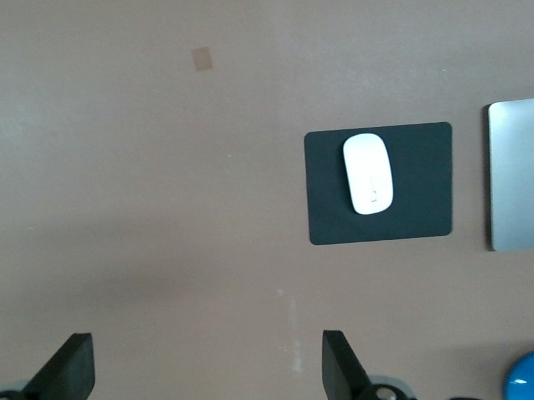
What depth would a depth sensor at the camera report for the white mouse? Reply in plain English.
Its depth is about 52.9 cm.

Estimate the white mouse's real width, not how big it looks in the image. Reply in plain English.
Best guess: 6.0 cm.

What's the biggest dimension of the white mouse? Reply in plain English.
11.1 cm.

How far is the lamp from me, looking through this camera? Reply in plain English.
Approximately 57.8 cm.

